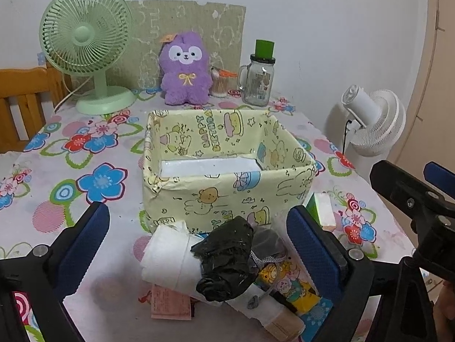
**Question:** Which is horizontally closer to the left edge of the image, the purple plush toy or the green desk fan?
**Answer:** The green desk fan

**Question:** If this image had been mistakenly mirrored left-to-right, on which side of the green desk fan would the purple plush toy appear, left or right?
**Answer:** Left

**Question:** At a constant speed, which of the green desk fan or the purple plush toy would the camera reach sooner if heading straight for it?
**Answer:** The green desk fan

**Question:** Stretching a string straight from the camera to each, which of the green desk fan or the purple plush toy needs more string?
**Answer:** The purple plush toy

